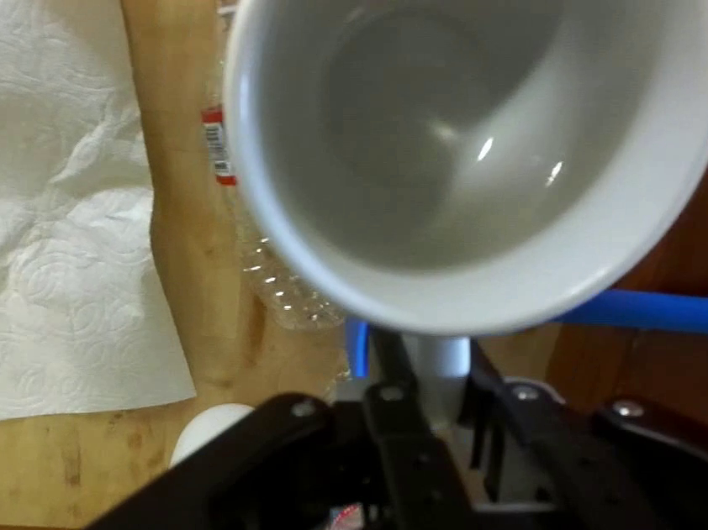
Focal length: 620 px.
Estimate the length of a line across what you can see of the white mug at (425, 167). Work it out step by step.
Real span: about 9.1 cm
Endpoints: (235, 167), (704, 167)
Span in the image = 704 - 235 = 469 px
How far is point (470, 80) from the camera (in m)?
0.172
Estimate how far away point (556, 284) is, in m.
0.131
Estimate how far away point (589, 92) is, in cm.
14.3
